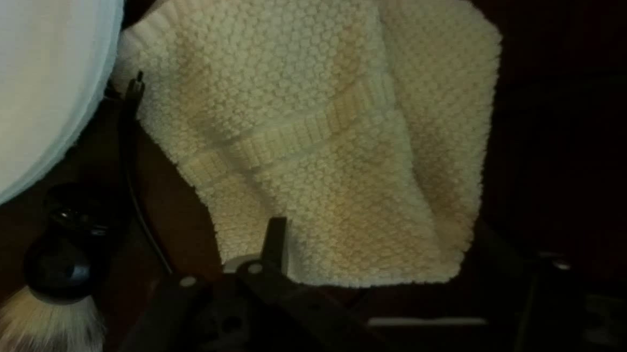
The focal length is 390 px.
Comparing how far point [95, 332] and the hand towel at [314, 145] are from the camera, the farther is point [95, 332].
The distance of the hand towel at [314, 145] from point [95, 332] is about 16.5cm.
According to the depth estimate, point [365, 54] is 15.7cm from the camera.
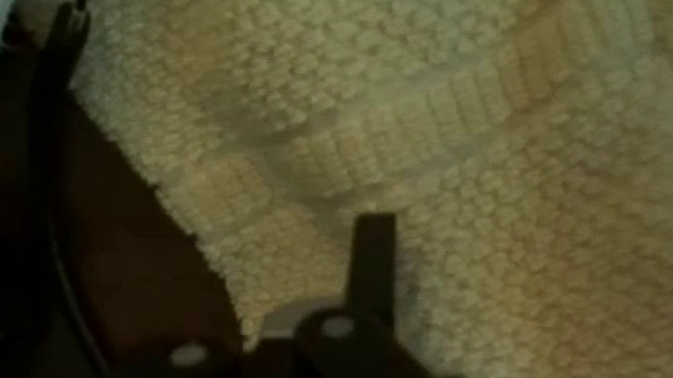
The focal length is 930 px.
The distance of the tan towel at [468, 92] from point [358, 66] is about 2.1cm.
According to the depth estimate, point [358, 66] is 16.8cm from the camera.
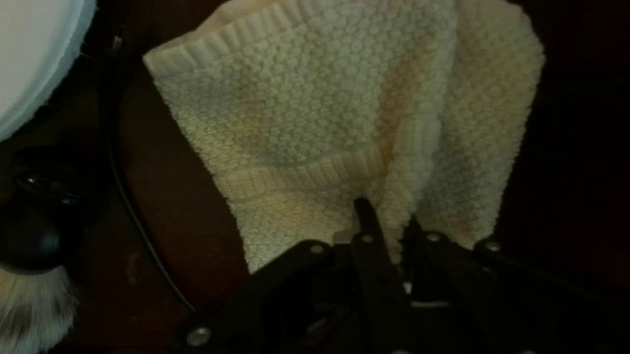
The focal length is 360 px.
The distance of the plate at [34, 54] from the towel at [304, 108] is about 10.2cm.
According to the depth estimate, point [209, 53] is 14.4cm from the camera.
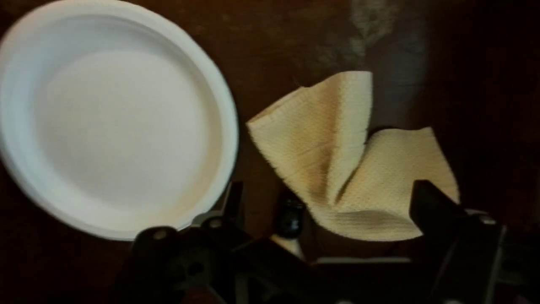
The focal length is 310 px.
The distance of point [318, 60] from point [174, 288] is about 28.5cm.
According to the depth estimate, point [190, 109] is 34.6cm from the camera.
